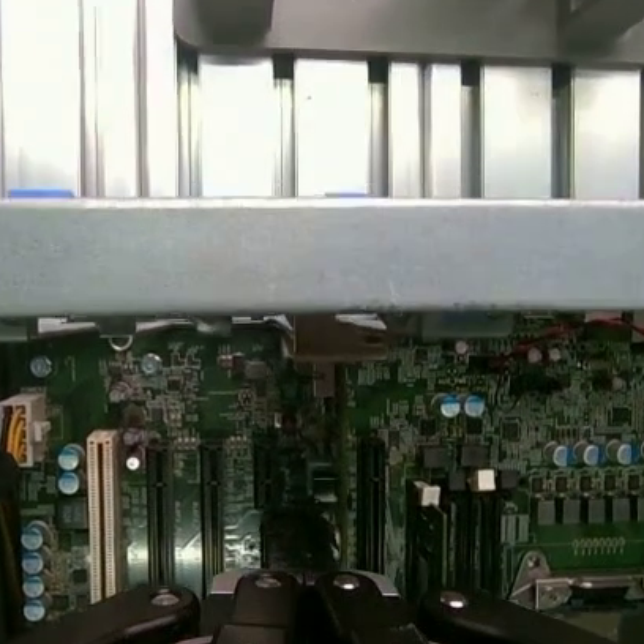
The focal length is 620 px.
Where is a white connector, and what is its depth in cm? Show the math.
Pixel: (19, 412)
Edge pixels: (22, 393), (22, 466)
Size in the image = 466 - 393 = 73 px
Physical size ~ 2.5 cm
Distance from the camera = focal length * physical size / size in the image = 620 * 2.5 / 73 = 21.2 cm
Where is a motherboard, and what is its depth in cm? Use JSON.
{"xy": [524, 460], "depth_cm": 24.8}
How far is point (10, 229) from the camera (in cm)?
8.6
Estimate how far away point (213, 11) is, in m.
0.24
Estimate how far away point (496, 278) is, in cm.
9.1
